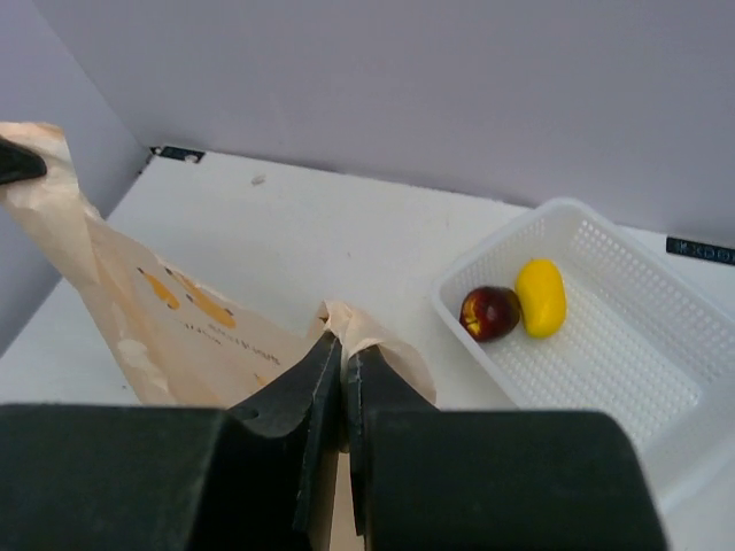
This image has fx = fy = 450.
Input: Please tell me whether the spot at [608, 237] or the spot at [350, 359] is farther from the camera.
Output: The spot at [608, 237].
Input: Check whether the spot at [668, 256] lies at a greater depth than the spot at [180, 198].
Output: No.
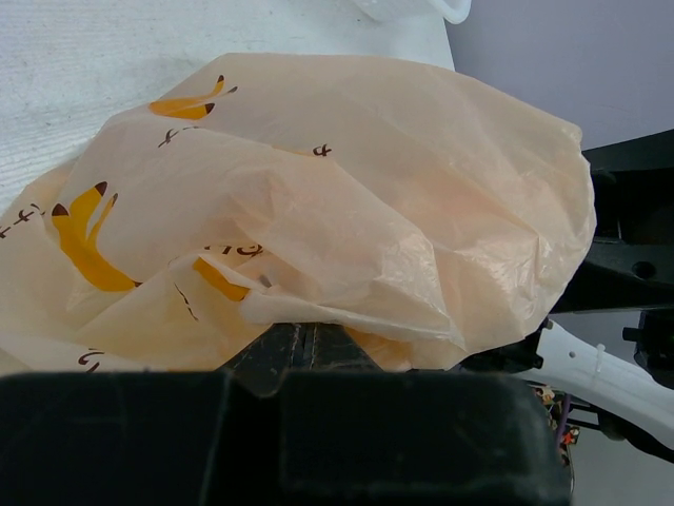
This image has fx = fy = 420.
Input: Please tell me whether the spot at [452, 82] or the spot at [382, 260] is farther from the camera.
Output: The spot at [452, 82].
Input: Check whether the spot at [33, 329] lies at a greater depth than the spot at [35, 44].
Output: No.
